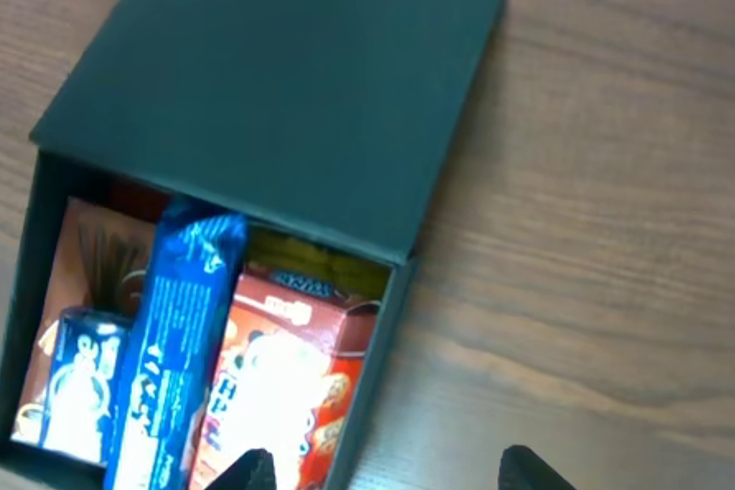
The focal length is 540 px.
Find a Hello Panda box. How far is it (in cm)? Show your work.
Location: (299, 329)
Edge pixels: (211, 392), (339, 431)
Apparent span = √((339 - 211)² + (431 - 392)²) = 134 px
Actual span ≈ 6.8 cm
Distance from the camera = focal length · actual span / apparent span = 540 · 6.8 / 134 = 27.4 cm
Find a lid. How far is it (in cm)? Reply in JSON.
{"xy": [271, 104], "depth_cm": 27.0}
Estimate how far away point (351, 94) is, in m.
0.271
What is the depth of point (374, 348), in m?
0.289
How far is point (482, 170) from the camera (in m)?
0.313
